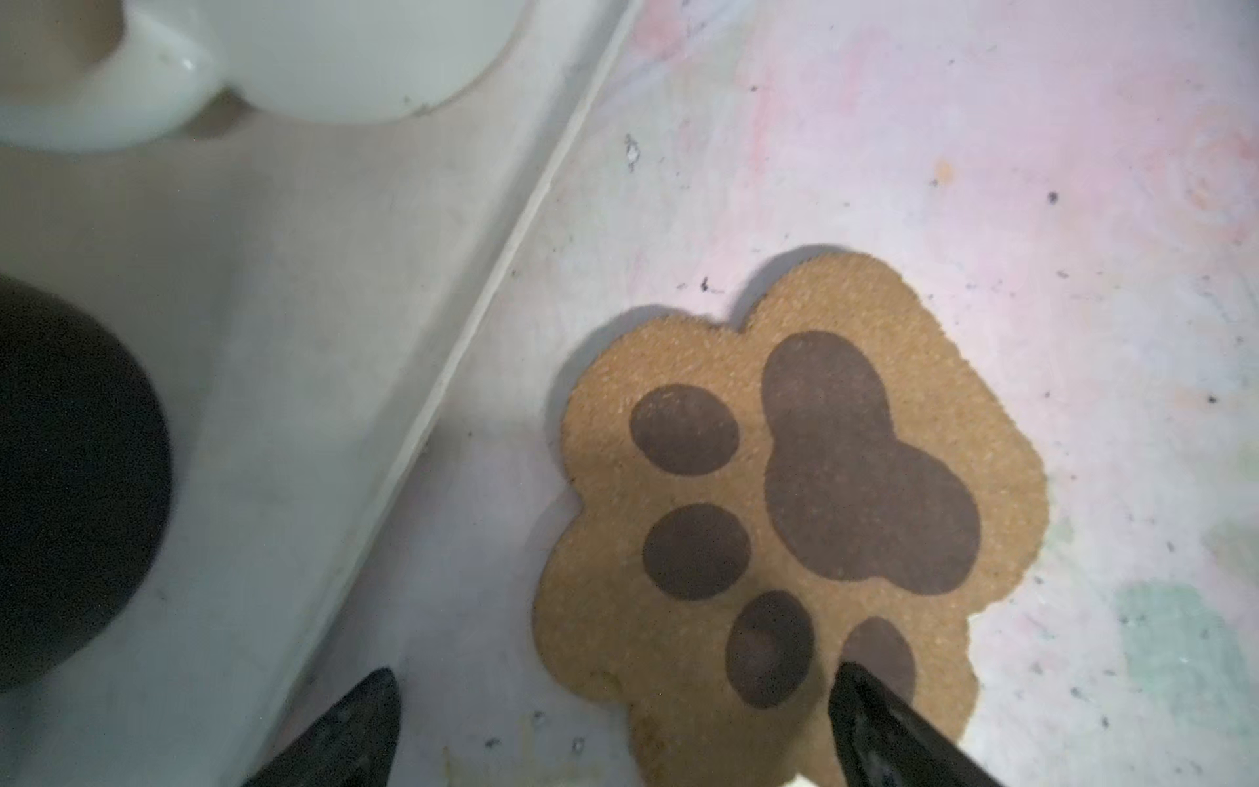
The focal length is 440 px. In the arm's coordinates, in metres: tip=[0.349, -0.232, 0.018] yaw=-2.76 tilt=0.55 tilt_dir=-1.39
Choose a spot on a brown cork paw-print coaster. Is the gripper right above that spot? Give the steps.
Brown cork paw-print coaster: at (806, 471)
Going straight down, the gripper lands at: (613, 659)
Offset right in the image ~ 0.047 m
Offset up in the image ~ 0.038 m
Image right, in the arm's axes = (cos(yaw), sin(yaw)) = (cos(-2.76), sin(-2.76)) = (-0.928, -0.372)
Image up, in the arm's axes = (-sin(yaw), cos(yaw)) = (0.372, -0.928)
Move = offset right * image right + offset up * image up = 0.047 * (-0.928, -0.372) + 0.038 * (0.372, -0.928) = (-0.029, -0.053) m
Target = tip + move = (0.349, -0.232) + (-0.029, -0.053) = (0.320, -0.285) m
Length of the move = sqrt((-0.029)**2 + (-0.053)**2) = 0.060 m
Lined up (within 0.02 m)? 0.060 >= 0.02, so no
